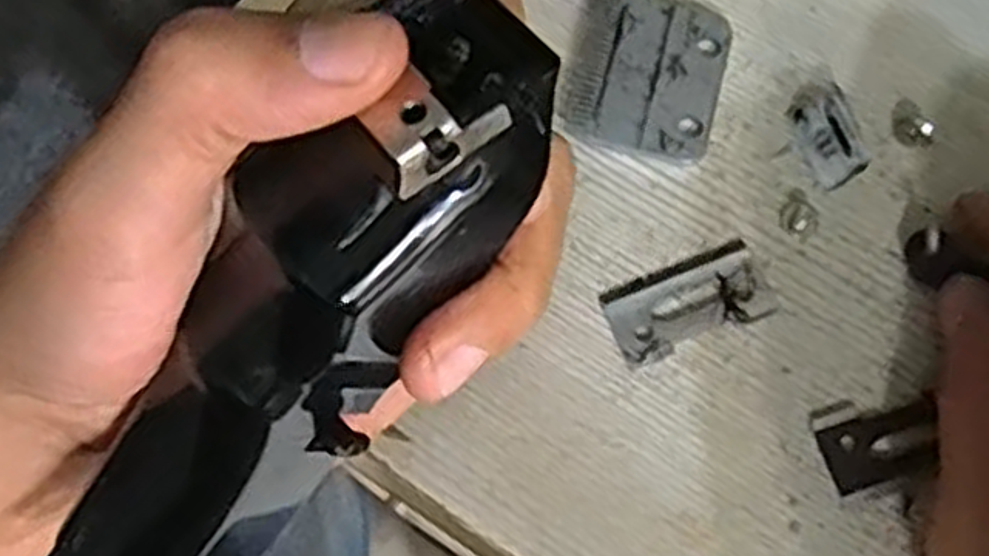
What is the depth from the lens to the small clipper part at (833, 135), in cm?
27.4
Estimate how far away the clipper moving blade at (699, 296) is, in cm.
26.5
